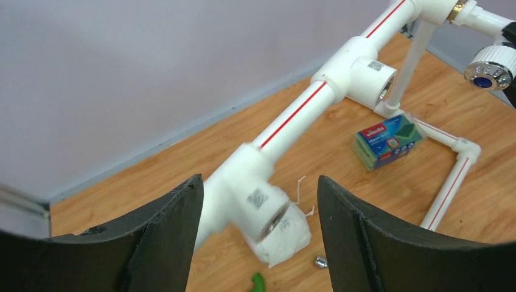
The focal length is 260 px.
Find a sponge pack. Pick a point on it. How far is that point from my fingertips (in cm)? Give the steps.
Where the fingertips would meet: pixel (260, 179), depth ≈ 14.9 cm
Sponge pack: pixel (384, 142), depth ≈ 55.2 cm
Ahead = object depth − fingertip depth = 55.2 − 14.9 = 40.3 cm
Right of the fingertips ≈ 25.8 cm
Down from the fingertips ≈ -3.1 cm
Distance = √(ahead² + right² + down²) = √(40.3² + 25.8² + (-3.1)²) = 48.0 cm
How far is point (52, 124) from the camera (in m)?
0.536
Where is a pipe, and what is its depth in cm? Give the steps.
Position in the image: (305, 109)
Edge pixels: (285, 109), (306, 130)
Apparent size = √((306 − 285)² + (130 − 109)²) = 30 px
Actual size ≈ 2.4 cm
Distance = focal length × actual size ÷ apparent size = 260 × 2.4 ÷ 30 = 20.8 cm
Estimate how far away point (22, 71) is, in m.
0.445
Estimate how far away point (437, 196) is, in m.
0.541
